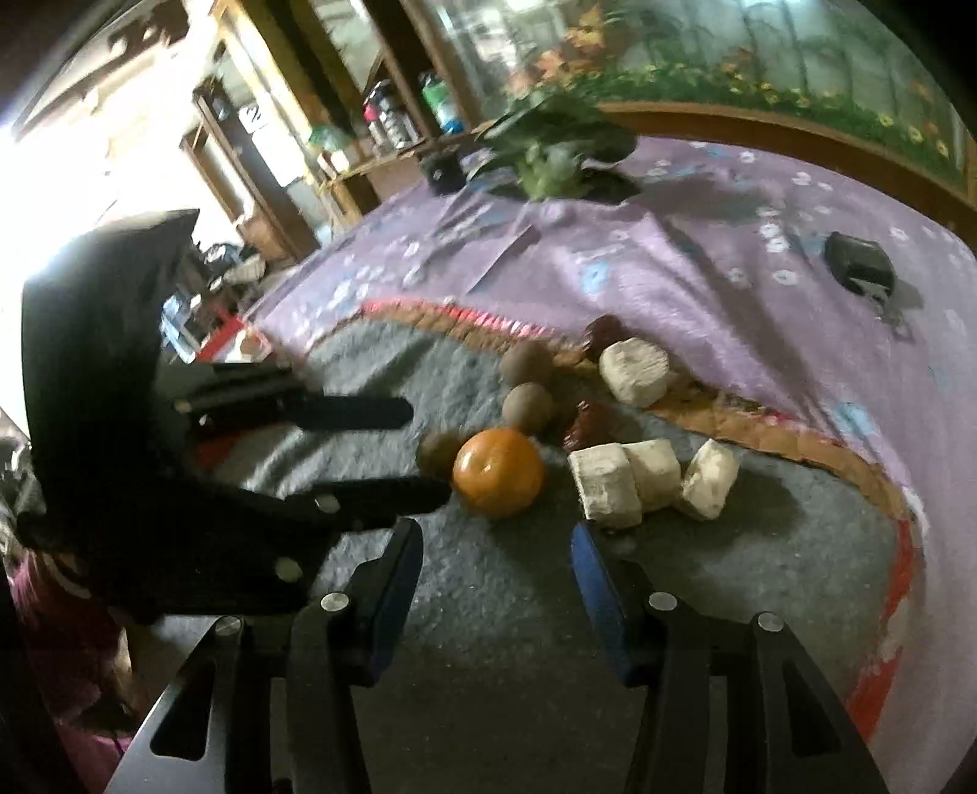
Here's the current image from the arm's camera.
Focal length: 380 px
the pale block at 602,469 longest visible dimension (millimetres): 28
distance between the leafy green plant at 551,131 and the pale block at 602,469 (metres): 0.30
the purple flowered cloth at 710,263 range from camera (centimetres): 19
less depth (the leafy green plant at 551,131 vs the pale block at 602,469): pale block
